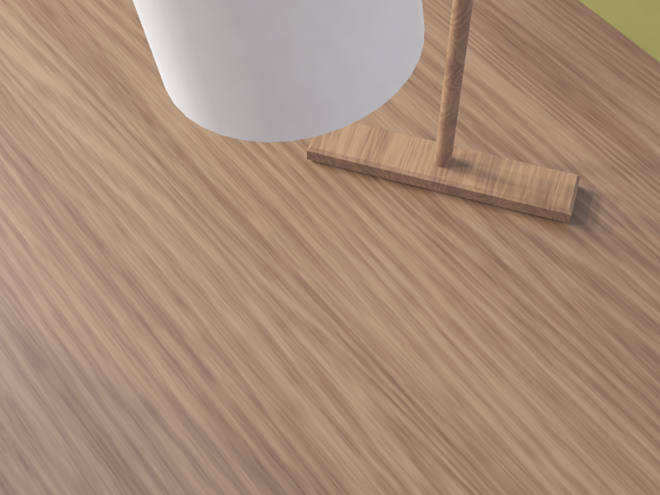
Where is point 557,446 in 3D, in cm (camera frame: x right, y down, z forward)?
(11.6, 10.2, 56.1)

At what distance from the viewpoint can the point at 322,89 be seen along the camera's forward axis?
304mm

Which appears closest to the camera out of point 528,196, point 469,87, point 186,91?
point 186,91

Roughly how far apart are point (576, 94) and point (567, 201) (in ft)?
0.316

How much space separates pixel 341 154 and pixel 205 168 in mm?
83

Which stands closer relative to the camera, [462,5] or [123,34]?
[462,5]

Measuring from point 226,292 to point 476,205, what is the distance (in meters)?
0.156

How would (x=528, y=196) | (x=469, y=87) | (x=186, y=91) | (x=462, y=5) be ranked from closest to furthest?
(x=186, y=91) → (x=462, y=5) → (x=528, y=196) → (x=469, y=87)

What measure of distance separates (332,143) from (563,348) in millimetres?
183

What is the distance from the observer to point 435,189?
0.651 metres

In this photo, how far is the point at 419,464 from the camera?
0.556 m

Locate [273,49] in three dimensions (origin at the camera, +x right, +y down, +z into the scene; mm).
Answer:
(-15, -52, 290)

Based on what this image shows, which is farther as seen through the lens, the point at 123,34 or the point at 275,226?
the point at 123,34

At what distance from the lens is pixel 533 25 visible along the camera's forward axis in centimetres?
73.2

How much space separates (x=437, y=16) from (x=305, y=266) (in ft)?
0.716

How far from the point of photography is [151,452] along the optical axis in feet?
1.839

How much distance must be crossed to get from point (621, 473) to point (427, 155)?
21.5cm

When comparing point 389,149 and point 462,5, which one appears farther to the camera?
point 389,149

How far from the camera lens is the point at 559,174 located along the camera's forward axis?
0.645 m

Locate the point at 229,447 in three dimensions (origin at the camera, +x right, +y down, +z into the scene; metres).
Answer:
(-0.051, 0.102, 0.562)

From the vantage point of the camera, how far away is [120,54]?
0.719m

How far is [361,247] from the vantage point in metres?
0.631

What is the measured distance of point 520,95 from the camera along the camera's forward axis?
697 millimetres
